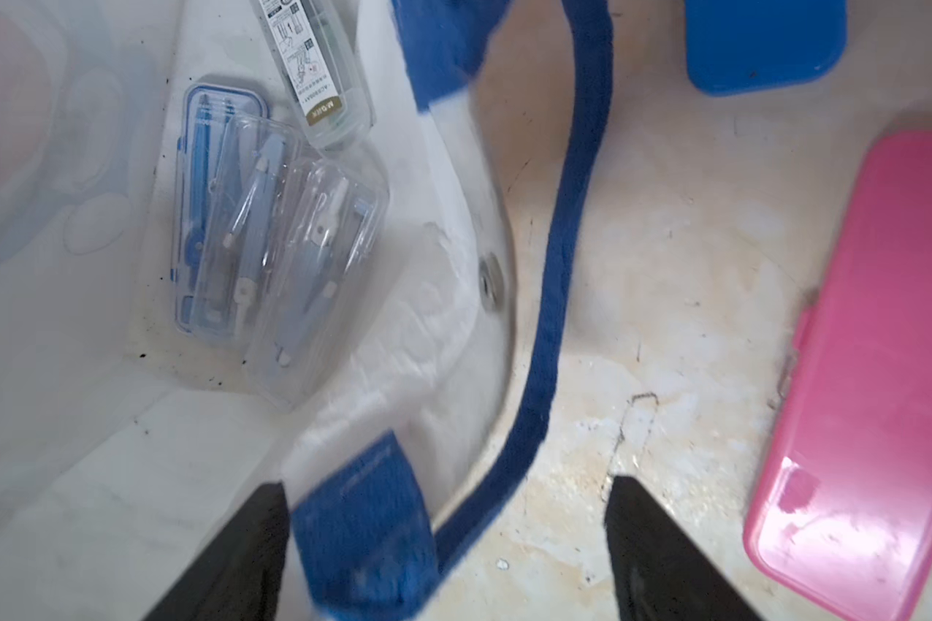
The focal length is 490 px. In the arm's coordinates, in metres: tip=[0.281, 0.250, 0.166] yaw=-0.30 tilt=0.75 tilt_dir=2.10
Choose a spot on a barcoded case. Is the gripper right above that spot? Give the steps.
Barcoded case: at (302, 42)
Going straight down, the gripper lands at: (631, 367)
Error right in the picture ≈ -0.159 m
Error up in the picture ≈ 0.156 m
Picture right, in the arm's axes = (cos(yaw), sin(yaw)) = (cos(-0.30), sin(-0.30)) = (0.955, -0.296)
Picture up, in the arm's axes = (-sin(yaw), cos(yaw)) = (0.296, 0.955)
Move = error right × picture right + error up × picture up = -0.159 × (0.955, -0.296) + 0.156 × (0.296, 0.955) = (-0.106, 0.196) m
New position = tip + move = (0.281, 0.250) + (-0.106, 0.196) = (0.175, 0.446) m
Distance to move = √((-0.106)² + 0.196²) = 0.223 m
Lined up (within 0.02 m)? 0.223 ≥ 0.02, so no
